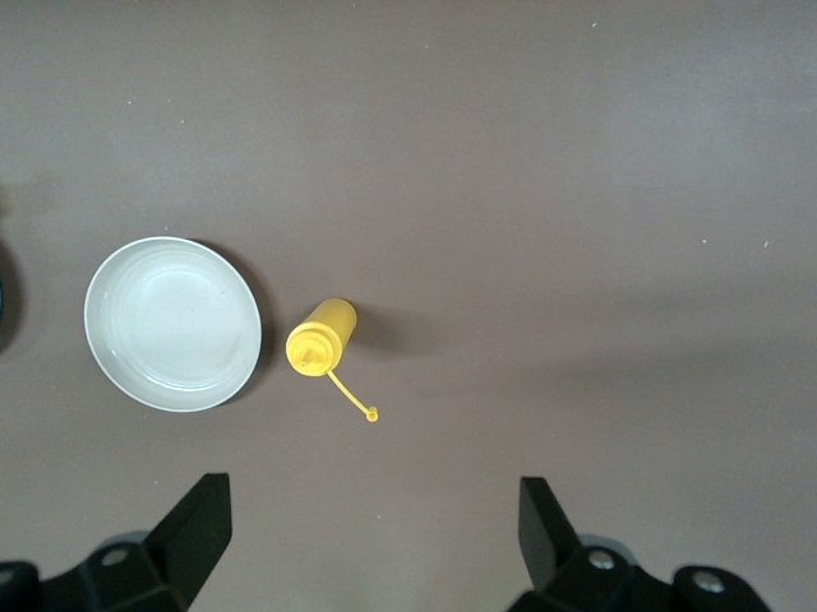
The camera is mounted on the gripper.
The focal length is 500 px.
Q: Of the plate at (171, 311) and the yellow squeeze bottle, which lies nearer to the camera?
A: the yellow squeeze bottle
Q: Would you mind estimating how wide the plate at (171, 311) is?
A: 19.5 centimeters
